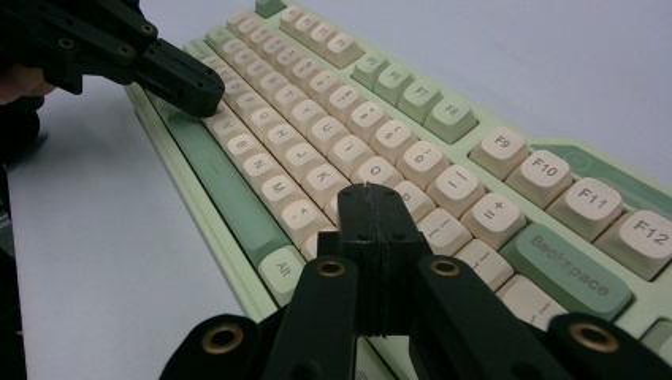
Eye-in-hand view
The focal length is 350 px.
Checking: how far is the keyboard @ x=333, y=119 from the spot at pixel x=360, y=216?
Measured point to point, the keyboard @ x=333, y=119 and the spot at pixel x=360, y=216 are 10.2 cm apart.

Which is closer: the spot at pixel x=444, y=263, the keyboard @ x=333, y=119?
Between the spot at pixel x=444, y=263 and the keyboard @ x=333, y=119, the one closer to the camera is the spot at pixel x=444, y=263.

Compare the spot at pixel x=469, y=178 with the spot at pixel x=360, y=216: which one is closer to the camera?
In the depth comparison of the spot at pixel x=469, y=178 and the spot at pixel x=360, y=216, the closer one is the spot at pixel x=360, y=216.

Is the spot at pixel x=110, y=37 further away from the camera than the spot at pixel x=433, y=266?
yes

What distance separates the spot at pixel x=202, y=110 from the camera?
The z-distance from the camera to the spot at pixel x=202, y=110 is 18.2 cm.

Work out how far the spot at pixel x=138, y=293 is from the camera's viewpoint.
The spot at pixel x=138, y=293 sits 16.7 cm from the camera.

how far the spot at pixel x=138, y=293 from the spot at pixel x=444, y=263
The spot at pixel x=138, y=293 and the spot at pixel x=444, y=263 sit about 15.7 cm from each other.

